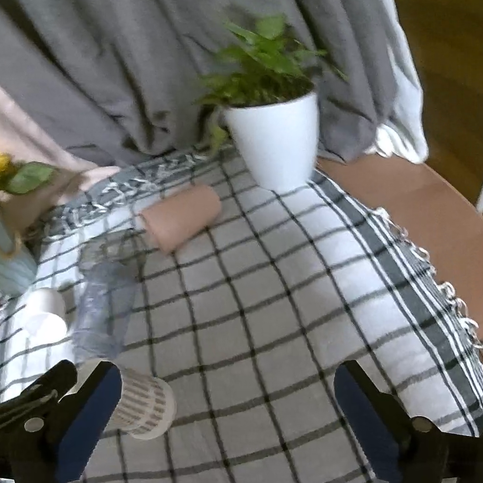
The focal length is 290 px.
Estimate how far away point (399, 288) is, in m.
0.292
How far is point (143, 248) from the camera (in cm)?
44.7
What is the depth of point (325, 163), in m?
0.467
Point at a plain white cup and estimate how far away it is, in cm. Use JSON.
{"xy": [46, 307], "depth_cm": 35.3}
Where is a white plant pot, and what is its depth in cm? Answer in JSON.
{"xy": [276, 139], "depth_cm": 35.9}
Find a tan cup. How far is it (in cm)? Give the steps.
Location: (184, 214)
Edges: (171, 195), (193, 236)
Span in pixels = √((193 - 171)² + (236 - 195)²) = 47 px
Real span ≈ 6.6 cm
Depth = focal length × real span / span in pixels = 290 × 6.6 / 47 = 40.7 cm
